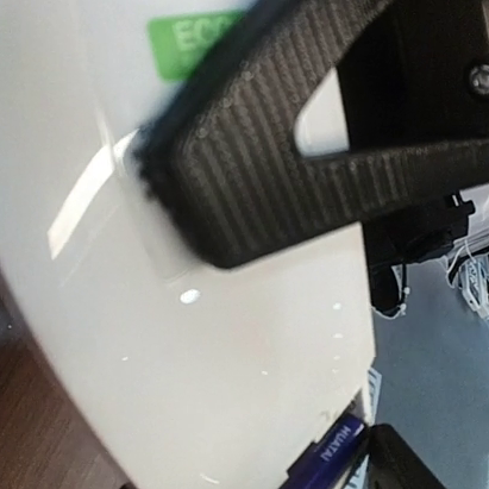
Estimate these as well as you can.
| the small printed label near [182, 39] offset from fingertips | 1.0 cm to the left, 8.9 cm up, 2.4 cm back |
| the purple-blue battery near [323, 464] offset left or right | 0.8 cm to the right |
